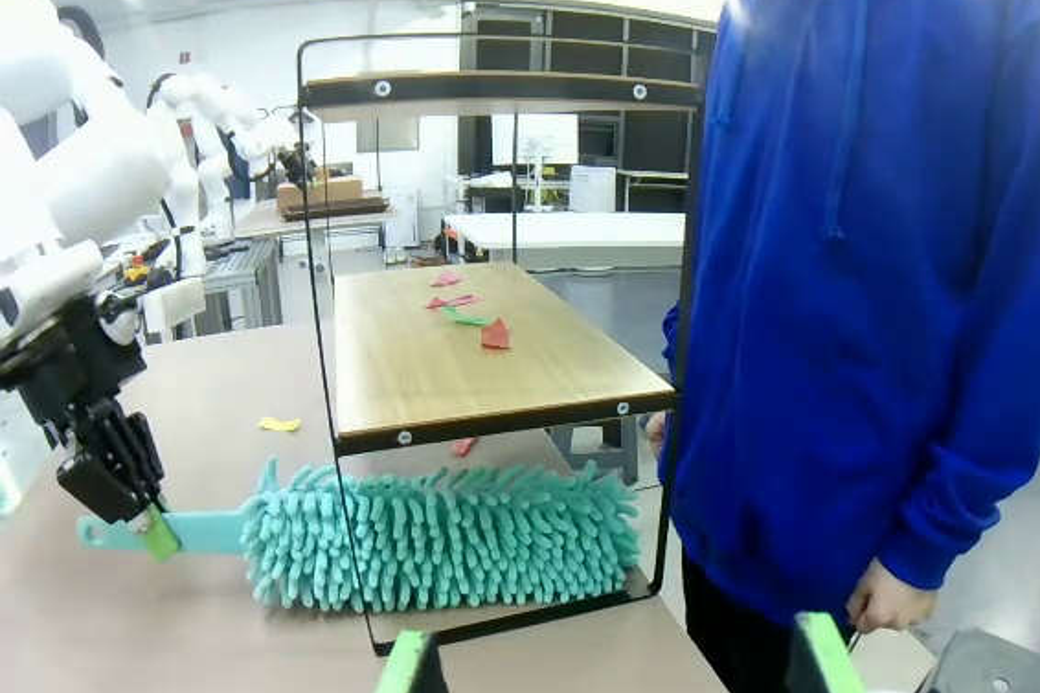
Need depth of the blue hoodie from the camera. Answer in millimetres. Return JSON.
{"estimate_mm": 378}
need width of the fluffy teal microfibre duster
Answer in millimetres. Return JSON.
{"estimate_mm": 100}
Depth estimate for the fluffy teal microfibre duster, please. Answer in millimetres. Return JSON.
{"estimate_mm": 444}
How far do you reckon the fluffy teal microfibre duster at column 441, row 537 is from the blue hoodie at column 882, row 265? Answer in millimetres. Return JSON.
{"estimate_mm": 342}
